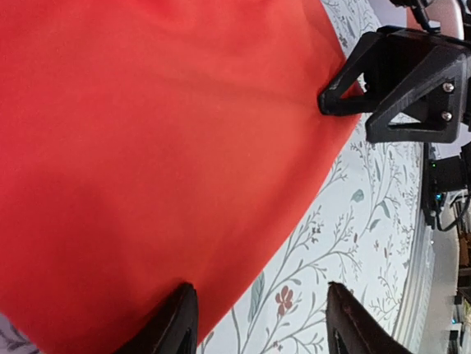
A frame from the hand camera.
fingertip-to-red cloth located at [149, 124] distance (mm):
74
